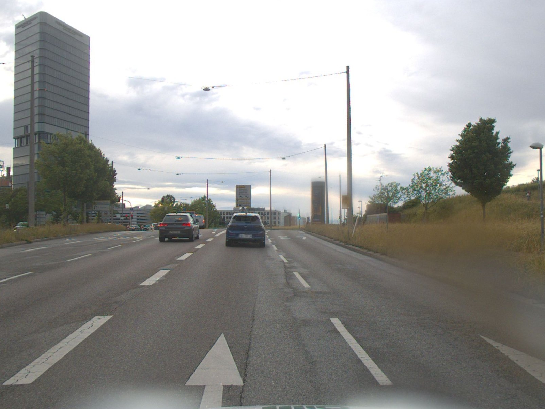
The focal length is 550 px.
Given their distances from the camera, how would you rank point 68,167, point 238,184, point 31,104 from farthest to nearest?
point 238,184 → point 68,167 → point 31,104

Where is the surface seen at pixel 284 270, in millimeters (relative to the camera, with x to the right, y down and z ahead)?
(315, 1574, 13762)

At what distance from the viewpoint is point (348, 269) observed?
1423cm

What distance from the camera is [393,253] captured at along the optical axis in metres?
17.9

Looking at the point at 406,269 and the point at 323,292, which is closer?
the point at 323,292

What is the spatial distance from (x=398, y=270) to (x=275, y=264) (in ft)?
10.8

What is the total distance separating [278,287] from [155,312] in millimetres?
3279

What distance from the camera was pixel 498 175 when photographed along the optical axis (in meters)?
35.1

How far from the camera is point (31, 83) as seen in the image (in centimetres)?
3794

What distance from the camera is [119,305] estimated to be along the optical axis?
847cm

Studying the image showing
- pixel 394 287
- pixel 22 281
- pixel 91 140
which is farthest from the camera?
pixel 91 140

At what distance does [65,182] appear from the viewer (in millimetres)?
49120

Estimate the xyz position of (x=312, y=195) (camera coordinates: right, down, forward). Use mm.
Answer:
(4150, -916, 57634)

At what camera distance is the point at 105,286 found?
10.6 metres

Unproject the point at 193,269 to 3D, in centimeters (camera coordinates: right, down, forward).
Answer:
(-194, 152, 1349)

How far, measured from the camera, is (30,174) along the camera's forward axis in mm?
37735

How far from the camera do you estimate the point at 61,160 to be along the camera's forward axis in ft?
160

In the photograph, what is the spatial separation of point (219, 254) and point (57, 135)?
3653 cm

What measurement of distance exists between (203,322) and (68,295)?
3485mm

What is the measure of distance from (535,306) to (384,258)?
363 inches

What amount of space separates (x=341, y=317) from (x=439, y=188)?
42384 mm

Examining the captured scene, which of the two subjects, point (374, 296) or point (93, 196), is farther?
point (93, 196)

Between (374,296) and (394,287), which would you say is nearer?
(374,296)
